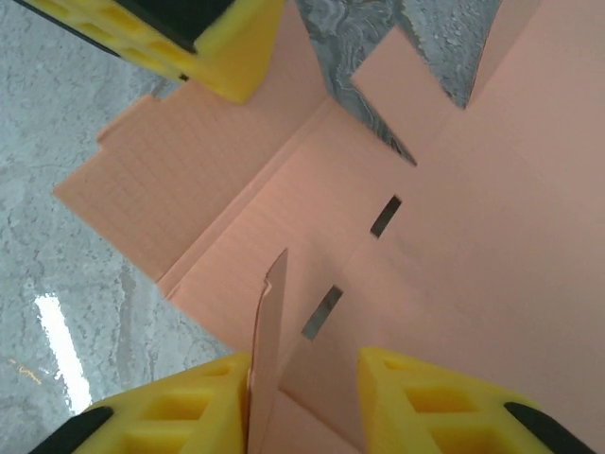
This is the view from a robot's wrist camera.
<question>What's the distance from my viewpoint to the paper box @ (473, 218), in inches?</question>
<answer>6.0 in.</answer>
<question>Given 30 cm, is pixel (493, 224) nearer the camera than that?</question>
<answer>Yes.</answer>
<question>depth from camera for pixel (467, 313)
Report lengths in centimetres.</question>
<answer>14.0 cm.</answer>
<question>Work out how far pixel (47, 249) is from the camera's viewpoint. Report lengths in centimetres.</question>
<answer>14.6 cm.</answer>
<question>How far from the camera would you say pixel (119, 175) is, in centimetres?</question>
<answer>9.5 cm.</answer>
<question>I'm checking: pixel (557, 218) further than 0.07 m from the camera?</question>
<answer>Yes.</answer>
